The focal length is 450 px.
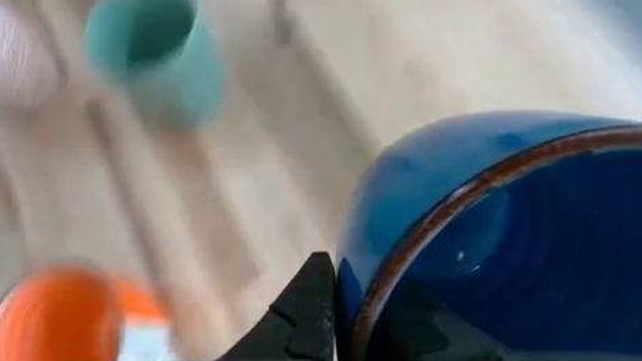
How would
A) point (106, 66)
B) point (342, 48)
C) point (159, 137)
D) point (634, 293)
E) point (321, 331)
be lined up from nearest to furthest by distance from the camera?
point (321, 331), point (634, 293), point (106, 66), point (342, 48), point (159, 137)

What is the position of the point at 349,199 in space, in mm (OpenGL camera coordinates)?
(22, -16, -363)

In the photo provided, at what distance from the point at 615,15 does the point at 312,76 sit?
10.69 inches

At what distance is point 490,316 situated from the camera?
150 mm

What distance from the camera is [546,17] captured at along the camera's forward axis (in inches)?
13.68

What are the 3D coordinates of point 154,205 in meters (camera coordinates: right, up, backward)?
(-0.143, -0.021, -0.376)

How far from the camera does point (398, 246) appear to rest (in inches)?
2.96

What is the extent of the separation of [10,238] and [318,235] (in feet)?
0.896

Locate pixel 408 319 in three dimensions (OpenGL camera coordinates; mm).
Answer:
(14, -22, -70)

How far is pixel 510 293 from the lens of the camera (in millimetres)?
154

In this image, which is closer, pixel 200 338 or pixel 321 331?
pixel 321 331

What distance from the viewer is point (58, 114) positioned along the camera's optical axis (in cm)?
41.2

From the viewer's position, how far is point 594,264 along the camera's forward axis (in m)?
0.141

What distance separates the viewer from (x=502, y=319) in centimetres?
14.8

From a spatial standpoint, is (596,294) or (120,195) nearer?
(596,294)

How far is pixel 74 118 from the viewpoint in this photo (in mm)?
409

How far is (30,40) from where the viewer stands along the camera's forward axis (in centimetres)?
38.1

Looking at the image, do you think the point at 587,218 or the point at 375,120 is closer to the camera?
the point at 587,218

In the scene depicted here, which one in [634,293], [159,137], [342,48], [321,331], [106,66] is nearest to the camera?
[321,331]

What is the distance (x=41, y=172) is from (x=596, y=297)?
0.428 meters

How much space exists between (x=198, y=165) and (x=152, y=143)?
49mm

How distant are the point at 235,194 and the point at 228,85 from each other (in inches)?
4.10

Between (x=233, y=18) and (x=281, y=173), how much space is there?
6.56 inches
